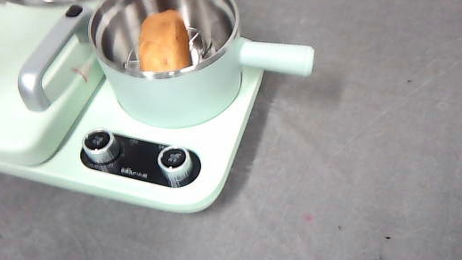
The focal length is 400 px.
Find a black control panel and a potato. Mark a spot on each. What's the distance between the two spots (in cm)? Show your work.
Black control panel: at (138, 160), depth ≈ 43.6 cm
Potato: at (165, 40), depth ≈ 41.3 cm
Difference across the image ≈ 12.7 cm
Depth difference = 43.6 - 41.3 = 2.3 cm
Distance = sqrt(difference across the image^2 + depth difference^2) = sqrt(12.7^2 + 2.3^2) = 12.9 cm
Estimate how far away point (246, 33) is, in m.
0.621
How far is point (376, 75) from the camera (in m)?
0.573
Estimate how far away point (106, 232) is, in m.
0.454
